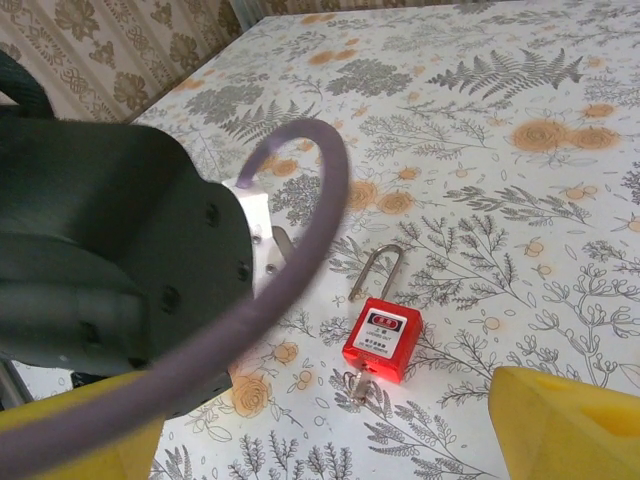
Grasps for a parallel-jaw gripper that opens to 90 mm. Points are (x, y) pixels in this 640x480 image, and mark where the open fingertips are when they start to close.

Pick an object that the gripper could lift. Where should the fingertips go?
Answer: [[340, 342], [424, 373]]

